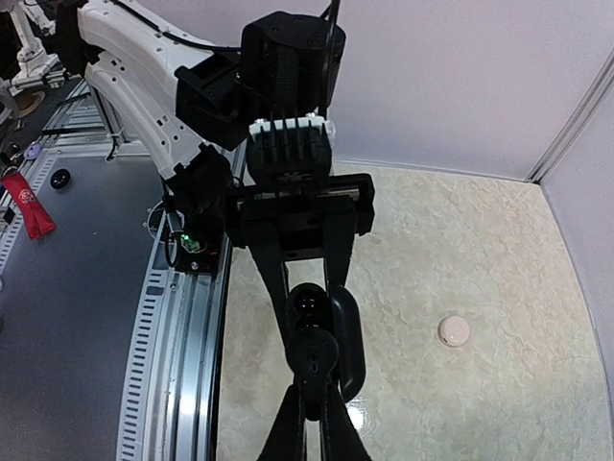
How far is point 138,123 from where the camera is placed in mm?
363

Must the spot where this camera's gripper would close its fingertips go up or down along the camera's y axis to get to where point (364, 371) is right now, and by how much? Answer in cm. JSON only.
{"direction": "down", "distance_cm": 1.8}

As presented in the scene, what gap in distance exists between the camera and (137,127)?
1.202ft

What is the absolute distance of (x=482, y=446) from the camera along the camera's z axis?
0.36m

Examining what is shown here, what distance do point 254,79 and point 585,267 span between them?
739mm

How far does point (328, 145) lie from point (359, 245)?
41.9 centimetres

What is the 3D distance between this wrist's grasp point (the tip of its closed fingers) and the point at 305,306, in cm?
7.6

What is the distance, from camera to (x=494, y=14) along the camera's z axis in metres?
0.40

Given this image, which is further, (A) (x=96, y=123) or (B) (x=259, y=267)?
(A) (x=96, y=123)

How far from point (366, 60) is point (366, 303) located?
401 mm

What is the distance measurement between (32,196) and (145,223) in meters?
0.30

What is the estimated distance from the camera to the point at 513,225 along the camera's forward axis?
0.60m

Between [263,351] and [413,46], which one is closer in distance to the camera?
[263,351]

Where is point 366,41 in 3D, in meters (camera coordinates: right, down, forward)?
(0.095, -0.309, 0.476)

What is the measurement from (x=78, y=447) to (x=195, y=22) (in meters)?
0.68

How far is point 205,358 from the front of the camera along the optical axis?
415 mm

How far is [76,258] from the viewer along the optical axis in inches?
18.60

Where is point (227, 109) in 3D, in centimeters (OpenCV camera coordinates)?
(-6.9, -10.2, 26.4)

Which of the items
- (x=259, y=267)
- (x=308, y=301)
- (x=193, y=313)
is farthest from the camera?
(x=193, y=313)

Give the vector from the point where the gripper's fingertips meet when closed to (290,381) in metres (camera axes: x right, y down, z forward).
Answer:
(-0.026, 0.153, 0.316)

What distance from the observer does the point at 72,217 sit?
51.7 cm

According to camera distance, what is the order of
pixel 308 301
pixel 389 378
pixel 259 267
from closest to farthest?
1. pixel 308 301
2. pixel 259 267
3. pixel 389 378

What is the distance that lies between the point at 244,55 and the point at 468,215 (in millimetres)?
536

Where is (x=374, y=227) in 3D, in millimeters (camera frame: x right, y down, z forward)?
(115, -3, 562)

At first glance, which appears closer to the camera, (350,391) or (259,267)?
(350,391)

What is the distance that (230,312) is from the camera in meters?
0.46

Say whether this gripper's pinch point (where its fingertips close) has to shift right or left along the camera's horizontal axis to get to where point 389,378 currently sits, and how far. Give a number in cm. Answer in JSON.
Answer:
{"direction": "right", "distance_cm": 11.2}
